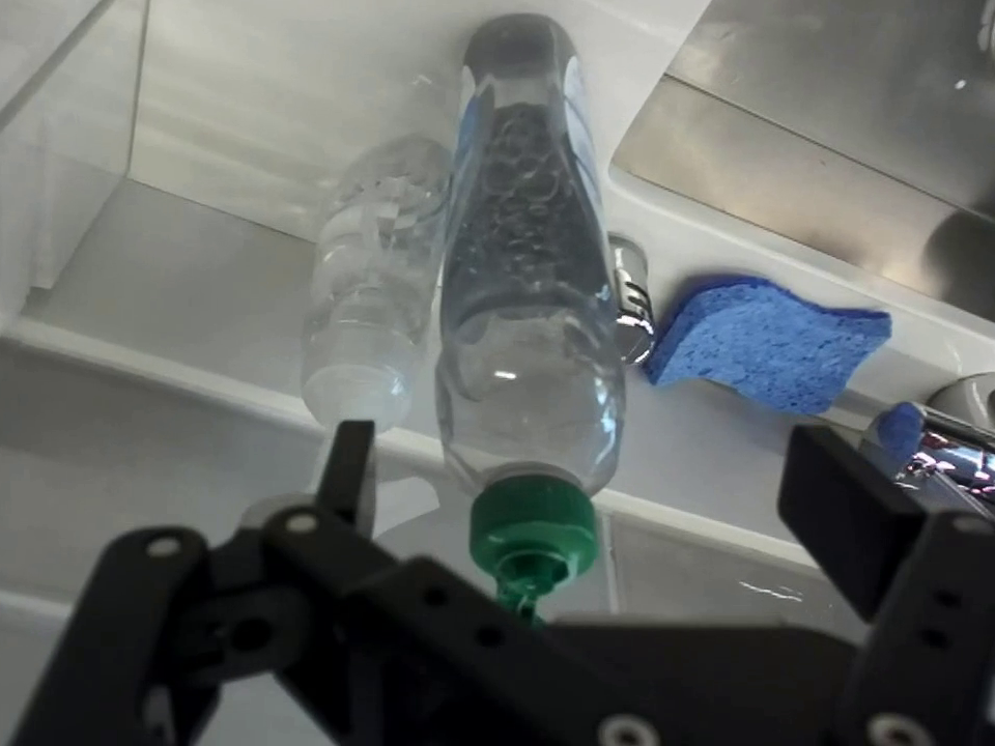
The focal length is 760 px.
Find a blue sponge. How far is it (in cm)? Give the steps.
Pixel: (751, 338)
Edge pixels: (670, 324), (861, 362)
Size in pixels = sqrt((861 - 670)^2 + (362 - 324)^2) = 195 px
True size: about 10.6 cm
Depth = focal length * true size / size in pixels = 760 * 10.6 / 195 = 41.3 cm
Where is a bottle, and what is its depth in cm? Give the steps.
Pixel: (531, 379)
Edge pixels: (441, 320), (617, 311)
Size in pixels = sqrt((617 - 441)^2 + (320 - 311)^2) = 176 px
True size: about 4.9 cm
Depth = focal length * true size / size in pixels = 760 * 4.9 / 176 = 21.2 cm
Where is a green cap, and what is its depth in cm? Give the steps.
Pixel: (531, 519)
Edge pixels: (485, 490), (573, 578)
Size in pixels = sqrt((573 - 485)^2 + (578 - 490)^2) = 124 px
True size: about 2.8 cm
Depth = focal length * true size / size in pixels = 760 * 2.8 / 124 = 17.2 cm
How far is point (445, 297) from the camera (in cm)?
22.4
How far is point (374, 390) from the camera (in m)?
0.260
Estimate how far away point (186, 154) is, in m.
0.359
